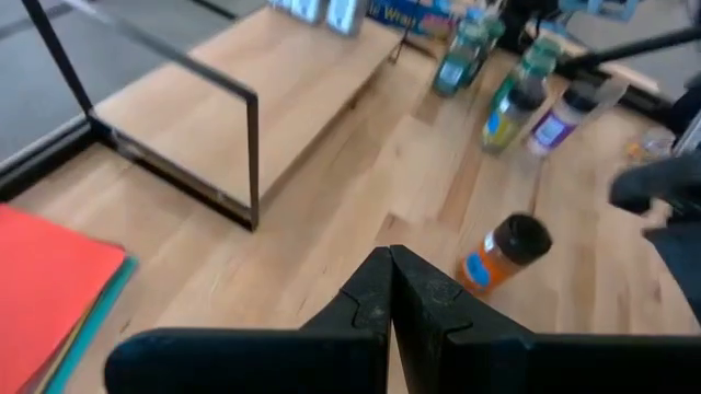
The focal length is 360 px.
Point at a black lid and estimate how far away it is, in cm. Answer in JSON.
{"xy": [521, 235], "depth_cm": 30.6}
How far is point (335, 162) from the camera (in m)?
0.446
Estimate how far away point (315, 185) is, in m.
0.419
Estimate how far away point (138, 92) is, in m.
0.380
